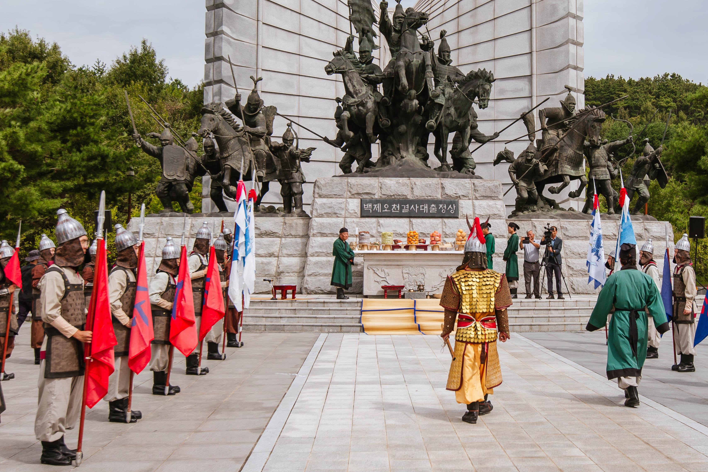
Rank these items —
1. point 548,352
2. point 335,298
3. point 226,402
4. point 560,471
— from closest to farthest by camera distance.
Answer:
1. point 560,471
2. point 226,402
3. point 548,352
4. point 335,298

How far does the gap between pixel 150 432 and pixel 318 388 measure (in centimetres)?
229

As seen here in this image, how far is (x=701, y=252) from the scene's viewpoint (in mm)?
37588

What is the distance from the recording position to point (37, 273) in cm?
1093

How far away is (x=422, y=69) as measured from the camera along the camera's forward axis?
709 inches

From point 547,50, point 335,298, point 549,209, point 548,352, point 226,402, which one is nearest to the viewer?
point 226,402

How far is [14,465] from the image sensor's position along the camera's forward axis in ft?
17.7

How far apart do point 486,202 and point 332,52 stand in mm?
13456

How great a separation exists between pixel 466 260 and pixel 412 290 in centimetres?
897

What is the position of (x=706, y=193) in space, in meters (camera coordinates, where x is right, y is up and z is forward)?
(16.86, 2.06, 32.16)

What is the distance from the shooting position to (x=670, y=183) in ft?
131

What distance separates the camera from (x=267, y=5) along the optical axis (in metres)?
26.6

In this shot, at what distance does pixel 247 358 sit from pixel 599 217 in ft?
26.8

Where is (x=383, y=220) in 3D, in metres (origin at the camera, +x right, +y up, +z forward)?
(0.75, 0.38, 17.37)

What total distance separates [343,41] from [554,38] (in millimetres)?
8561

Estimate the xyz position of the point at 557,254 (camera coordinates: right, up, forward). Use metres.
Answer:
(4.73, -0.42, 15.87)

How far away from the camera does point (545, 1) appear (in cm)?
2646

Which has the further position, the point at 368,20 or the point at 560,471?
the point at 368,20

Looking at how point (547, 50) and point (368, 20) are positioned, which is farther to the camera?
point (547, 50)

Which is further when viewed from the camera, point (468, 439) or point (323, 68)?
point (323, 68)

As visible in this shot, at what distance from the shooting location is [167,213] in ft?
62.9

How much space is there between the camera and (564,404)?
719 cm

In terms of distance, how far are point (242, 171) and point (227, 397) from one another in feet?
35.4
